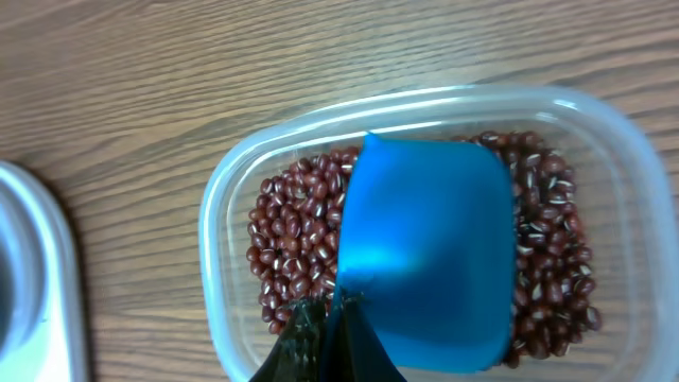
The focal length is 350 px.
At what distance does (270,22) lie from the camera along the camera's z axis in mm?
204

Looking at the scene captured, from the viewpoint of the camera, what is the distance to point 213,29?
0.213 m

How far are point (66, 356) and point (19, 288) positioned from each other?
5.5 centimetres

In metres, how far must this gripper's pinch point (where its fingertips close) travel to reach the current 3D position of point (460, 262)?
0.038

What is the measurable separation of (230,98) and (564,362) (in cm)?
23.4

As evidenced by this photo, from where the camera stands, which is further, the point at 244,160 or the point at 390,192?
the point at 244,160

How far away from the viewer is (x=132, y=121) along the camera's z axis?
0.229 metres

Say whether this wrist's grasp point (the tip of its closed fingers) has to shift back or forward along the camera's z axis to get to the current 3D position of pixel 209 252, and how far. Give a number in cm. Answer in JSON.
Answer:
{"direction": "forward", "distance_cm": 4.2}

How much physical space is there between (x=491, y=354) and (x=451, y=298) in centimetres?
2.2

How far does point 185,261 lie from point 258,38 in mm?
148

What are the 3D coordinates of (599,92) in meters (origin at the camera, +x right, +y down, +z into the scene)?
(0.128, -0.047, 0.166)

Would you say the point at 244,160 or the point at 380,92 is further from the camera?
the point at 380,92

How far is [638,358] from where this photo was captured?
166mm

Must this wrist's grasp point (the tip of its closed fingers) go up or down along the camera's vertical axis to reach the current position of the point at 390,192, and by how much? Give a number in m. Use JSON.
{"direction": "up", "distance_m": 0.034}

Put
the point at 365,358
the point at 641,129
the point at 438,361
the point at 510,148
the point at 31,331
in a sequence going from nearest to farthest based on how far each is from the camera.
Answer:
the point at 365,358 → the point at 438,361 → the point at 510,148 → the point at 641,129 → the point at 31,331

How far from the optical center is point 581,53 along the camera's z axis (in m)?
0.167

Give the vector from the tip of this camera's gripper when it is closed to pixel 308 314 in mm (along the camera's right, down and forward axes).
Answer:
(-6, -6, -15)

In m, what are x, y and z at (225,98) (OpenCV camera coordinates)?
(-0.069, -0.057, 0.212)

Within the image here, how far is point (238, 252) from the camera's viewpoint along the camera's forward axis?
0.496 feet

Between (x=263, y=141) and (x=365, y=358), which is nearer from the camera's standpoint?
(x=365, y=358)

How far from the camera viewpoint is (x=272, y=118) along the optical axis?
0.675 ft

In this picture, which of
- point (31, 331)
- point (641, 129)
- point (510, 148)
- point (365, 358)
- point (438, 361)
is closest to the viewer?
point (365, 358)

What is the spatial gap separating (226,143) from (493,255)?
6.59 inches

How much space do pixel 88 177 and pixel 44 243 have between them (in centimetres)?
5.0

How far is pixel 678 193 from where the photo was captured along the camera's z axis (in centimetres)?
15.9

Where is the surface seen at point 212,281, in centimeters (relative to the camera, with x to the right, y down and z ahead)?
(-4.9, 3.7, 13.7)

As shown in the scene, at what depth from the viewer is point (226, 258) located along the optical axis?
0.465 ft
